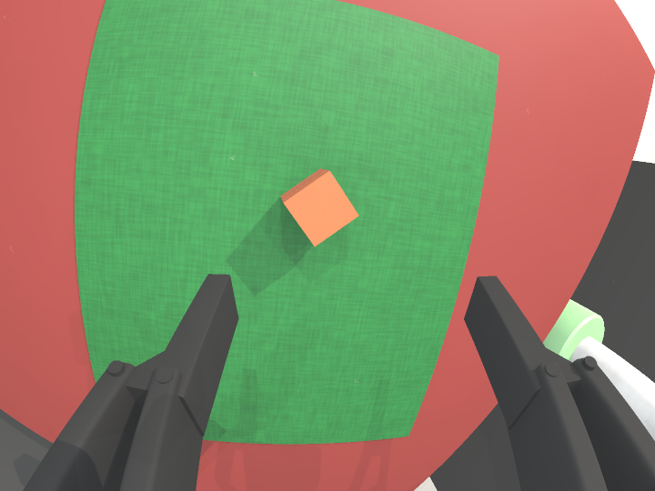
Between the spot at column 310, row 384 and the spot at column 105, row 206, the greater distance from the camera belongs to the spot at column 310, row 384.
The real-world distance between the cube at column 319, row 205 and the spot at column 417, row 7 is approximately 16 centimetres.
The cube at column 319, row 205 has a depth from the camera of 17 centimetres.
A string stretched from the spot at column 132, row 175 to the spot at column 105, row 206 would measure 3 centimetres.
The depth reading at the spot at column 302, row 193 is 17 centimetres.
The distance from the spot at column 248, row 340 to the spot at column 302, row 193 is 11 centimetres.
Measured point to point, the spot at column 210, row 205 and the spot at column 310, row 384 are 15 centimetres apart.
